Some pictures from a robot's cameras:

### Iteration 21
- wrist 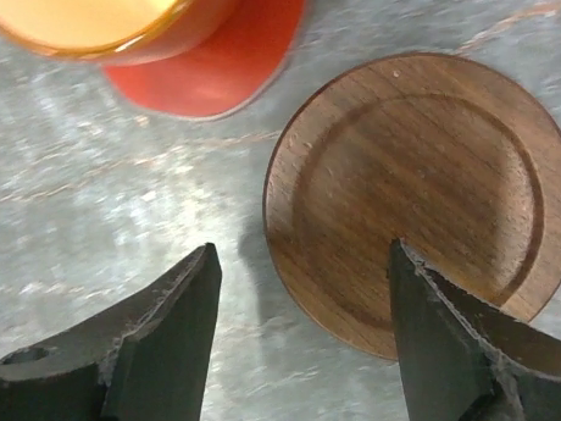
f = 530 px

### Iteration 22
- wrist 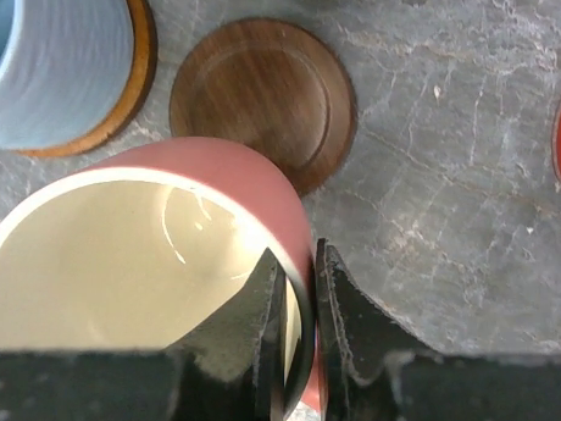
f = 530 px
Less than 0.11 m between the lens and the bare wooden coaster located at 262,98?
No
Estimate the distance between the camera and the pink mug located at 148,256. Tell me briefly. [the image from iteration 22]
Depth: 0.186 m.
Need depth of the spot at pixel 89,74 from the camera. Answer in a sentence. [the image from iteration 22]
I'd estimate 0.221 m.
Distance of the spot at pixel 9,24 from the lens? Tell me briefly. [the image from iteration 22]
About 0.255 m.
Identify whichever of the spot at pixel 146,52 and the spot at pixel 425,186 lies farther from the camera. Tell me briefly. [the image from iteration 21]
Probably the spot at pixel 425,186.
